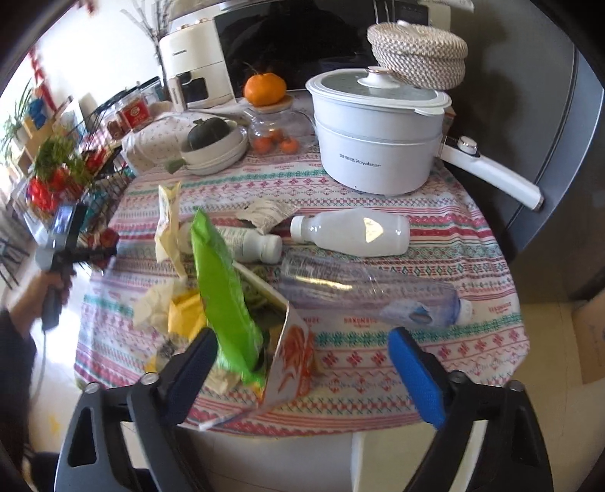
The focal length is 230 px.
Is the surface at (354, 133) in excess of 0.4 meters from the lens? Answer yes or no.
No.
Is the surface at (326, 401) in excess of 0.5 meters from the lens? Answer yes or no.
No.
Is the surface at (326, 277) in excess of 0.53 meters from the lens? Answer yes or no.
No.
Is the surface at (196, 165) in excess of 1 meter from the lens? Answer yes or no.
No.
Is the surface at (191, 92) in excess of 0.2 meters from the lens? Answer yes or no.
Yes.
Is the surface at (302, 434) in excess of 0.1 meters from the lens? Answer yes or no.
Yes.
